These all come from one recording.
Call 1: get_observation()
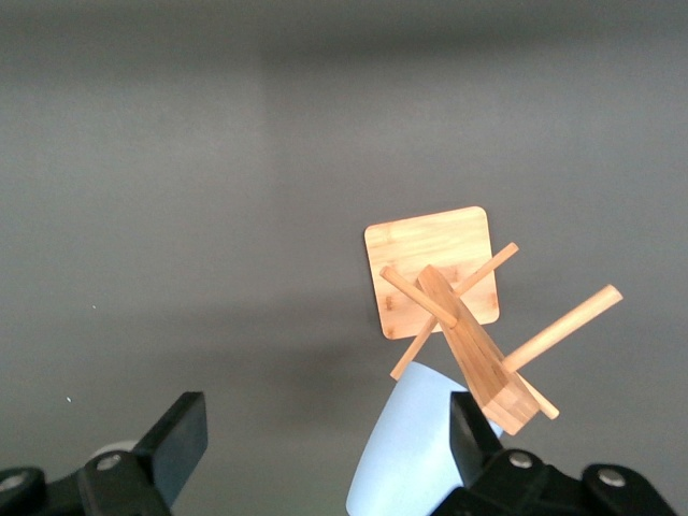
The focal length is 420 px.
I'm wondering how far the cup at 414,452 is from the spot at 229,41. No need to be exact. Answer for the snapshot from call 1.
52 cm
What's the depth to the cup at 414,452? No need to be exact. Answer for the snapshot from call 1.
26 cm
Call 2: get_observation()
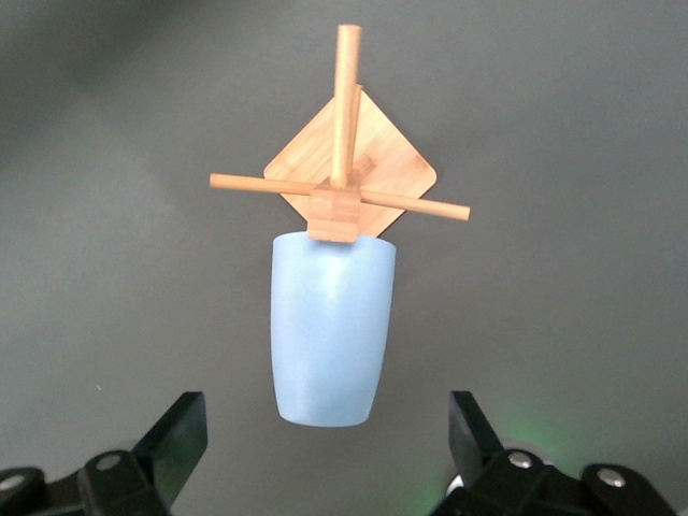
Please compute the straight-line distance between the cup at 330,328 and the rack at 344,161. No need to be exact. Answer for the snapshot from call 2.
9 cm
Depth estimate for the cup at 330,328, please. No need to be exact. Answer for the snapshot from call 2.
22 cm
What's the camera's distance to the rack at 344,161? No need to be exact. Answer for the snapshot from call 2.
22 cm
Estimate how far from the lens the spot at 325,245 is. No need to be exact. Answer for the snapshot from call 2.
22 cm
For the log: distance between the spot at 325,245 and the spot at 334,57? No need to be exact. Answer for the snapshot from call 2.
37 cm
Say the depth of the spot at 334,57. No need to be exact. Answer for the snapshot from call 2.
50 cm
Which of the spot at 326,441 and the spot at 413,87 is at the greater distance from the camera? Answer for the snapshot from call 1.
the spot at 326,441
